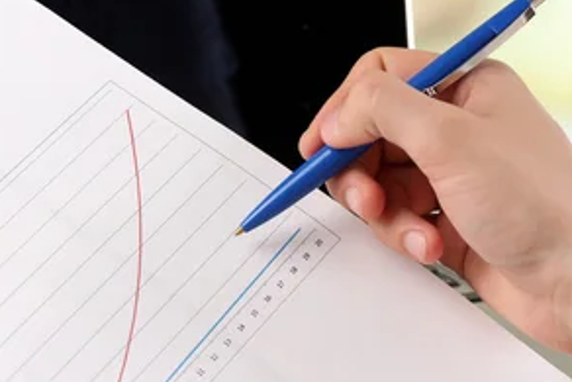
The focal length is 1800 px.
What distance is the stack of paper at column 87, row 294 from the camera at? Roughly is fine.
I'd say 62cm.
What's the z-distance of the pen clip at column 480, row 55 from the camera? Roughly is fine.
Depth: 65cm.
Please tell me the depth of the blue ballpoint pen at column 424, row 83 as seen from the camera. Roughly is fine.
The camera is 65cm from the blue ballpoint pen at column 424, row 83.
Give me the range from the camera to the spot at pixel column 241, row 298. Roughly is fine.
Around 63cm.
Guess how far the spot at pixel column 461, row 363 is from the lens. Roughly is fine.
Somewhere near 62cm.
